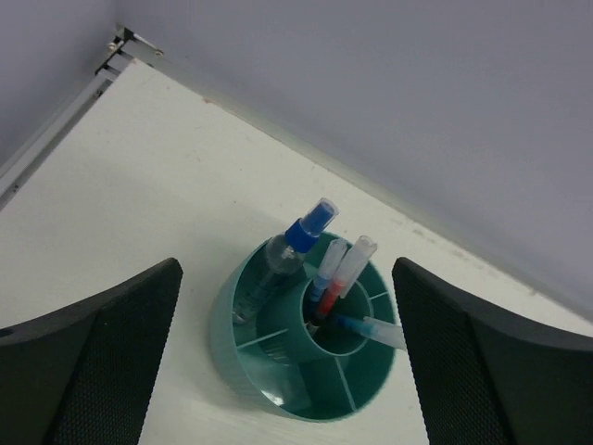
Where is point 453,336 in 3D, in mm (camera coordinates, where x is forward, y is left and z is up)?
(97, -41, -30)

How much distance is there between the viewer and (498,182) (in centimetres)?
46.8

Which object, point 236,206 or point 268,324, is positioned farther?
point 236,206

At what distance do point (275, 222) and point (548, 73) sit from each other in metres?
0.309

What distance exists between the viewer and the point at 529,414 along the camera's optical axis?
68 millimetres

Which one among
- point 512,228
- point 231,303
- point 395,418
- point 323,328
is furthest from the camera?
point 512,228

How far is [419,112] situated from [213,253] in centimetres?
28.1

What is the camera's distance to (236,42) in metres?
0.410

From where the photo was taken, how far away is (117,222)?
1.107 feet

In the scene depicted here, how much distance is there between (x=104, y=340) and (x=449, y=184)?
483 mm

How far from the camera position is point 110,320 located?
0.320 ft

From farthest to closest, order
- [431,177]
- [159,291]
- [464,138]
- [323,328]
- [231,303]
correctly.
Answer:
1. [431,177]
2. [464,138]
3. [323,328]
4. [231,303]
5. [159,291]

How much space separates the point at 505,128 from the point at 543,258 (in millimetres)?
277

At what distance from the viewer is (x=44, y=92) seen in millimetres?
352

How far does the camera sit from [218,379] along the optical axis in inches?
12.67

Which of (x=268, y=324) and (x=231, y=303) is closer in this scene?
(x=231, y=303)

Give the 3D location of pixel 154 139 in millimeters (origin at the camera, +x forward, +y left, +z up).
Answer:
(387, 159, 92)

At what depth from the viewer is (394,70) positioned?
384 millimetres

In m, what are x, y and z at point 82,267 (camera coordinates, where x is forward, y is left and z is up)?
(0.311, 0.190, -0.037)

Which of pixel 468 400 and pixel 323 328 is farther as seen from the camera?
pixel 323 328

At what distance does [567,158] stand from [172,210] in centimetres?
44.3

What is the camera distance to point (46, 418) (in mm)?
72

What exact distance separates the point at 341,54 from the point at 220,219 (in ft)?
0.717
